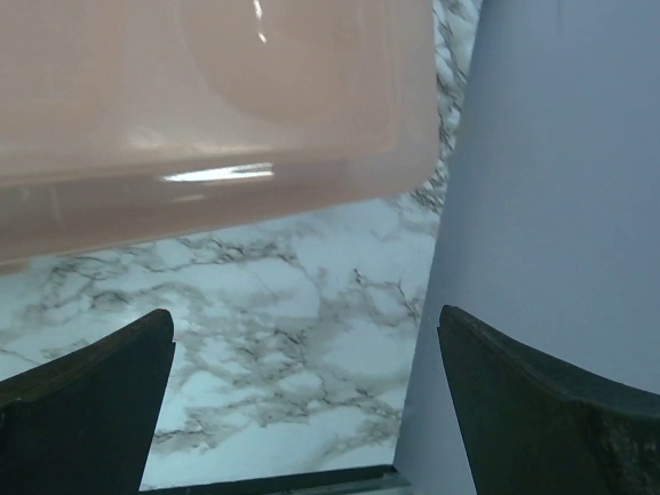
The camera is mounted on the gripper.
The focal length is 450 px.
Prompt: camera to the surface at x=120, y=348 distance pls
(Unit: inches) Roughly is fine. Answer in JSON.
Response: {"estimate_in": 4}

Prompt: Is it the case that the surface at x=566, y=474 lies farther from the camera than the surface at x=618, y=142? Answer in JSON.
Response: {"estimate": false}

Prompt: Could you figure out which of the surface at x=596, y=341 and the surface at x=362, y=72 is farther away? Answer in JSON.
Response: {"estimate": "surface at x=362, y=72"}

